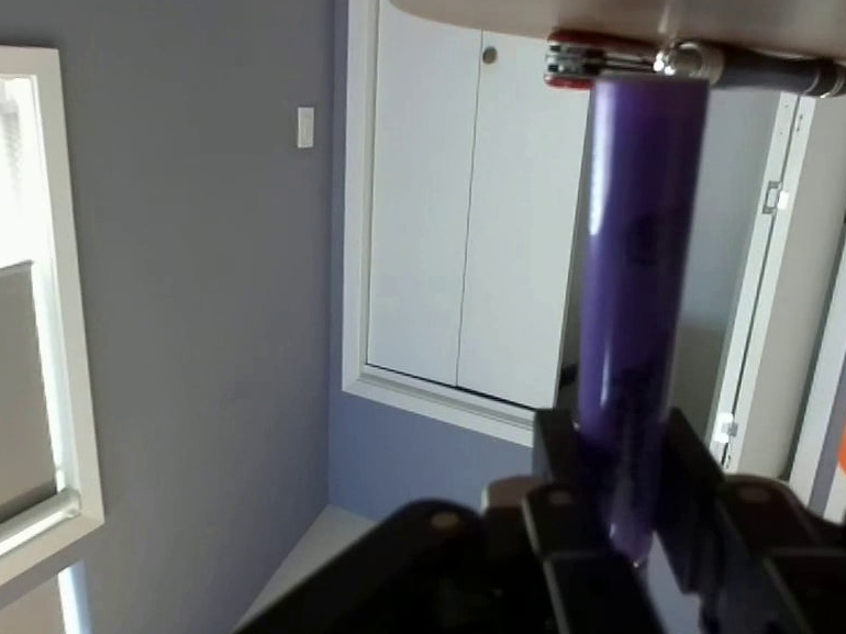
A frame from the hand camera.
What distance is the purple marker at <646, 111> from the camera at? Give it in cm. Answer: 11.7 centimeters
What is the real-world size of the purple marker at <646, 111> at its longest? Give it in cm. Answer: 6.4 centimeters
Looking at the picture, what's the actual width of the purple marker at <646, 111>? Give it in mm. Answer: 16 millimeters
